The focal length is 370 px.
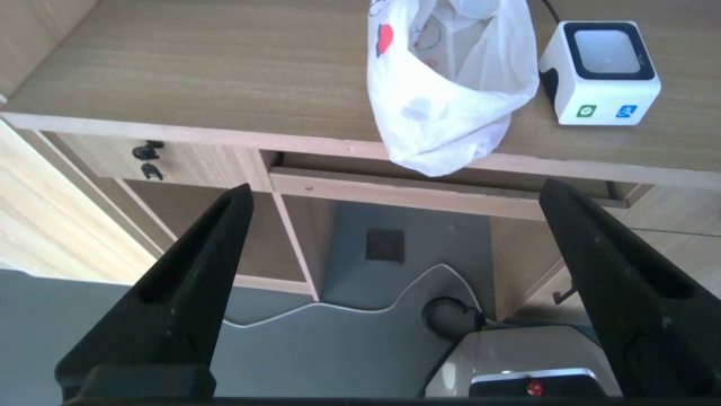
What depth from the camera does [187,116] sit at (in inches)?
18.10

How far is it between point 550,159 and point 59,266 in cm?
115.6

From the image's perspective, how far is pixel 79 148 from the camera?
53.8 centimetres

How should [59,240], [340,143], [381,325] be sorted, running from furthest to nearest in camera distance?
[381,325], [59,240], [340,143]

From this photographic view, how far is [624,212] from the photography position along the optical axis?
1.677 feet

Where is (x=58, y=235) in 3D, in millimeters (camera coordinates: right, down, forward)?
(-638, 47, 783)

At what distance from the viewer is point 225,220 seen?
0.360ft

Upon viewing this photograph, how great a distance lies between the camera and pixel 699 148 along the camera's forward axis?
0.428 meters

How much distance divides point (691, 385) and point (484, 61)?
0.493 meters

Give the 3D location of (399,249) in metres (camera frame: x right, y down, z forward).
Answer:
(0.122, 0.115, 1.135)

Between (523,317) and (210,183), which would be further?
(523,317)

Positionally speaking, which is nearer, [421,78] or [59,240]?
[421,78]

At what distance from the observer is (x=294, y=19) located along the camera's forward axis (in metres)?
0.571

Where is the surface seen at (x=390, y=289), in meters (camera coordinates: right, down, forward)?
(0.090, 0.222, 1.073)

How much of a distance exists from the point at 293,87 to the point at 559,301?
66.3 centimetres

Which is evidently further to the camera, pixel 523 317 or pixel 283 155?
pixel 523 317

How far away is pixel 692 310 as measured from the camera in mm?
77

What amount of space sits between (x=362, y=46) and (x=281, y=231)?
0.622m

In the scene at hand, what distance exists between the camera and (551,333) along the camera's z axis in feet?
2.774

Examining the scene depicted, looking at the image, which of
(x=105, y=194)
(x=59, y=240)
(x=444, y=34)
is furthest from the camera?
(x=59, y=240)

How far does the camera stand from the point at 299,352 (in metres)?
0.994

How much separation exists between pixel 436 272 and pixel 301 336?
1.398 ft

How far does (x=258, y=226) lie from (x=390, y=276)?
406 millimetres
